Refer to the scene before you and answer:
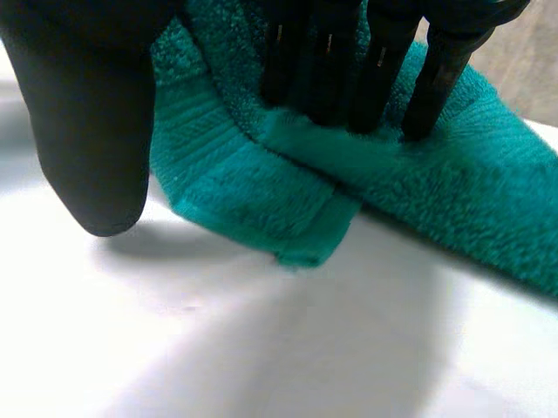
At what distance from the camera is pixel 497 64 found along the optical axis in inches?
20.15

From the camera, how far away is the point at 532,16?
471 millimetres

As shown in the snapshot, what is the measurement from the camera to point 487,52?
517 mm

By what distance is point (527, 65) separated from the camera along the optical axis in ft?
1.60

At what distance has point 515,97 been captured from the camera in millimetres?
507

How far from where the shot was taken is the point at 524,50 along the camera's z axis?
486 mm

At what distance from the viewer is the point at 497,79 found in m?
0.52

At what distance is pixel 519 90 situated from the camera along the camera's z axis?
1.646 feet
